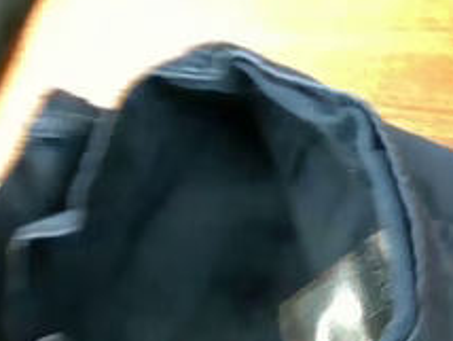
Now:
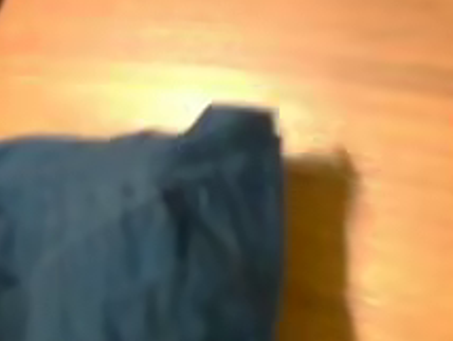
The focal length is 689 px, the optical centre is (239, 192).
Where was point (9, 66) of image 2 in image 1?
[17, 136]
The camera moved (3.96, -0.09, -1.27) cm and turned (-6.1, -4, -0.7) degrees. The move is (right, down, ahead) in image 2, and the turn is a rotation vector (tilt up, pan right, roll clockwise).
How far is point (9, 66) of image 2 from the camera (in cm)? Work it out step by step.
Same point in image 1: (17, 136)
Lens distortion: small
Without the rotation = (17, 136) rotated by (6.1, 4, 0.7) degrees = (67, 61)
Disparity in x = 67 - 9 = 58 px
Pixels from centre = 67 - 239 = -172 px
Depth = (focal length · move right - pixels from centre · move ahead) / disparity = (689 · 3.96 - (-172) · (-1.27)) / 58 = (2728.44 - 218.44) / 58 = 2510 / 58 = 43.3 cm
